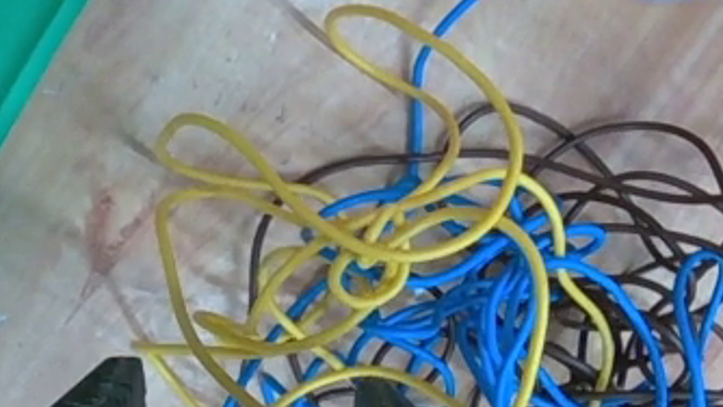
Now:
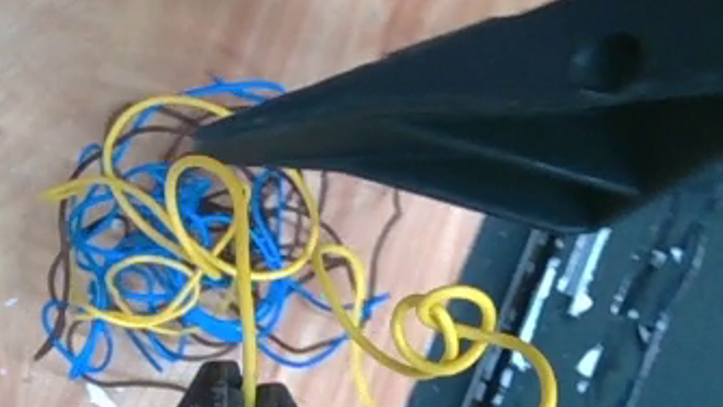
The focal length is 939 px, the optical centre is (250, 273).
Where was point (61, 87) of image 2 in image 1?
[398, 57]
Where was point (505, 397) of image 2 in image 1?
out of view
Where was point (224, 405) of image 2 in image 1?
on the gripper
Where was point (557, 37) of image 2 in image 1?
moved
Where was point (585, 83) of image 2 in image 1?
moved
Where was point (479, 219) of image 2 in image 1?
out of view
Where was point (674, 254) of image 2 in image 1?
out of view
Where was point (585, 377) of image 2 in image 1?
out of view
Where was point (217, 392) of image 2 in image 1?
on the gripper
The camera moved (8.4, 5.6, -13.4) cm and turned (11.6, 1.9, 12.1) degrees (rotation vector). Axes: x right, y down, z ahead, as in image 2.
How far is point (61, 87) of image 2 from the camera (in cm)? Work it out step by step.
In image 1: (398, 57)
Lens distortion: small
Without the rotation = (398, 57) rotated by (-11.6, -1.9, -12.1) degrees = (335, 228)
Parallax in x = 335 - 61 = 274 px
Pixels from centre = 335 - 250 = 85 px
Depth = (focal length * move right - pixels from centre * move ahead) / parallax = (939 * 8.4 - 85 * (-13.4)) / 274 = (7887.6 - (-1139)) / 274 = 9026.6 / 274 = 32.9 cm
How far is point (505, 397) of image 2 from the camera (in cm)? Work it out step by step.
In image 1: out of view, so can't triangulate
Depth by eye ≈ 39.6 cm
